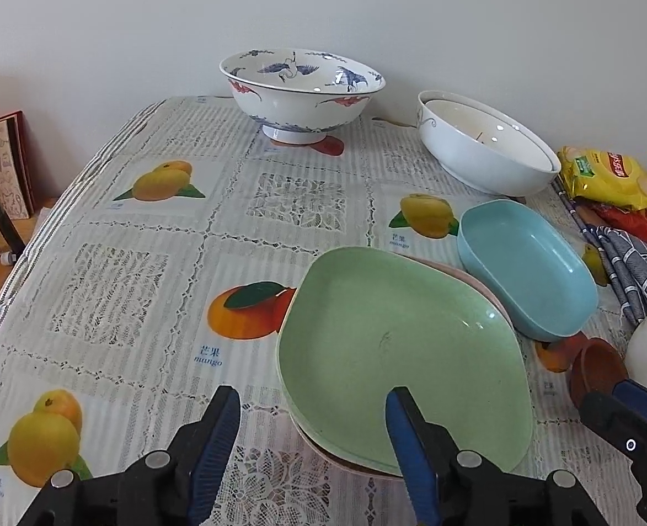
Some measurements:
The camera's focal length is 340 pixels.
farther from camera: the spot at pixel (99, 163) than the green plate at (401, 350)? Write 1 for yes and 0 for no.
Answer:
1
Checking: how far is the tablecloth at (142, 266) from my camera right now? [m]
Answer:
0.22 metres
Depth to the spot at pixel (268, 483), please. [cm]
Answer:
14 centimetres
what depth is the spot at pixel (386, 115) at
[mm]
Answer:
469 millimetres
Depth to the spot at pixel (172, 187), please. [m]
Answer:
0.28 metres
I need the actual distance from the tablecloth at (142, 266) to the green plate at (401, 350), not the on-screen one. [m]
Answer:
0.19 metres
